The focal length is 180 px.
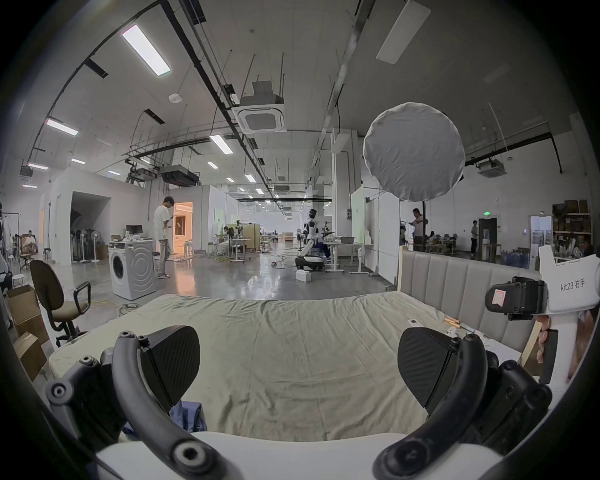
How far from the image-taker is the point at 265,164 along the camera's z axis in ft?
26.206

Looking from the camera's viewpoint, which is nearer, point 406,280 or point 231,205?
point 406,280

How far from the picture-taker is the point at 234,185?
751.1 centimetres

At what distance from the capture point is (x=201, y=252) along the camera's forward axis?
6.442 meters

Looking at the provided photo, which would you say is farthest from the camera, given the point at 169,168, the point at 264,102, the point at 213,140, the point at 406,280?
the point at 169,168

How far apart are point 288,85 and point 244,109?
239.6 centimetres

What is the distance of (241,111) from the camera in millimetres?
2645

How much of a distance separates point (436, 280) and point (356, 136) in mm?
6807

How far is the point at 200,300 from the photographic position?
3.634 feet

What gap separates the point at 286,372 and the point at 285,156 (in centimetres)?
840.1

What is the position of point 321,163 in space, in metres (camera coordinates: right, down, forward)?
(0.908, -3.379, 7.294)

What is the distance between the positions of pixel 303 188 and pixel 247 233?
10.935 ft

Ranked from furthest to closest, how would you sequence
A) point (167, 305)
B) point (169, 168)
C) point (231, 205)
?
point (231, 205) → point (169, 168) → point (167, 305)

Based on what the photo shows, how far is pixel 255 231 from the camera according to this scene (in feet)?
23.761

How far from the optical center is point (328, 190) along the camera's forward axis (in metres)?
7.740

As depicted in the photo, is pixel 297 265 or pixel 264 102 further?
pixel 297 265

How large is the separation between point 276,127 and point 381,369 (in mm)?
4133

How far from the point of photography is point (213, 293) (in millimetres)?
2615

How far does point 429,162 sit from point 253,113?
3.146 m

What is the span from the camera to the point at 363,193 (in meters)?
4.072

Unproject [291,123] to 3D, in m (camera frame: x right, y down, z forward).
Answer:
(-0.323, -4.398, 5.749)

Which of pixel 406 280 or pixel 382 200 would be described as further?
pixel 382 200

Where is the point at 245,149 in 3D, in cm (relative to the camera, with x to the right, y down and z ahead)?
(-171.9, -283.4, 491.7)
